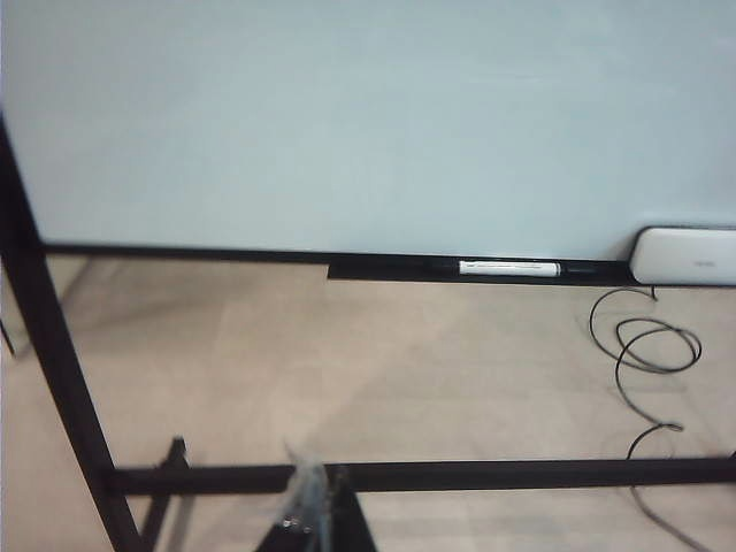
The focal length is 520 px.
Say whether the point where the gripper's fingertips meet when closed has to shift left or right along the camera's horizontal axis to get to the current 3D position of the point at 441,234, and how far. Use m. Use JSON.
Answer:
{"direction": "right", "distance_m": 0.076}

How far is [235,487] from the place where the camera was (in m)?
0.766

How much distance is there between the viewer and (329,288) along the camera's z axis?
5.769 feet

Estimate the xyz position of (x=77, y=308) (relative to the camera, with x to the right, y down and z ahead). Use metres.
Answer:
(-0.920, 0.096, 1.608)

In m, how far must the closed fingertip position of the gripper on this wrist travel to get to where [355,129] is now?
0.432

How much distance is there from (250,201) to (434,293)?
4.159 feet

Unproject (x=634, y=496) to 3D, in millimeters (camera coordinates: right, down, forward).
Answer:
(546, 467, 1118)

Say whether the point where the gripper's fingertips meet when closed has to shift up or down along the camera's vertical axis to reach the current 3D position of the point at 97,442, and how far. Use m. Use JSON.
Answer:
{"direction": "down", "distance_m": 0.182}

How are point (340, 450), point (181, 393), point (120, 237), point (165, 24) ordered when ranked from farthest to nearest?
point (181, 393), point (340, 450), point (120, 237), point (165, 24)

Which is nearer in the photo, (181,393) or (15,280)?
(15,280)

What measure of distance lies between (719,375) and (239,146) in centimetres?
149.2

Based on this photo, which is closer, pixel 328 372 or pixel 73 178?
pixel 73 178

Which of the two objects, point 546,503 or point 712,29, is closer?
point 712,29

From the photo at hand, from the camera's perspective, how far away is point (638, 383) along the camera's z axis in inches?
55.56

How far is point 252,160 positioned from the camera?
501 mm

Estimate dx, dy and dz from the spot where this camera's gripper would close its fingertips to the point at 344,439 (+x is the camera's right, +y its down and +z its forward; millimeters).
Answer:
(-70, 343, 1129)

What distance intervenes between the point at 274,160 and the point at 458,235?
0.667ft

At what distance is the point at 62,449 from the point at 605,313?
60.98 inches

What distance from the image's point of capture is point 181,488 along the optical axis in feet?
2.514

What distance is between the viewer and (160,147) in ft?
1.612

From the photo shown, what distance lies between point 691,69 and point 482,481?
0.584 m

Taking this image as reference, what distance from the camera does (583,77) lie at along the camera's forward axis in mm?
470

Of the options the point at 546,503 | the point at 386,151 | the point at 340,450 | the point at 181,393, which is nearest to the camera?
the point at 386,151

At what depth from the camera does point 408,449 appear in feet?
3.958

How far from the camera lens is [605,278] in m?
0.565

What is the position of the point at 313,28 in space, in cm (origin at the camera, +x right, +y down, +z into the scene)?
(-5.4, -21.0, 44.2)

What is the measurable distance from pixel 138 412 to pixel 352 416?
20.49 inches
